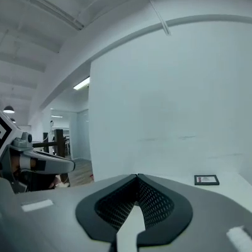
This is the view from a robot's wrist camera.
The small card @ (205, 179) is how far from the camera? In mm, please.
about 421 mm
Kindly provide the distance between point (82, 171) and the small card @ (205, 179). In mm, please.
about 3138 mm
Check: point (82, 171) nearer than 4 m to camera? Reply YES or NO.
YES
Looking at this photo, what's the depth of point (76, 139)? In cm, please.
about 444.0 cm
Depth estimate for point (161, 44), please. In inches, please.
about 26.4 in
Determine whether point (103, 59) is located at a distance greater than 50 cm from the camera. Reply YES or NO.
YES
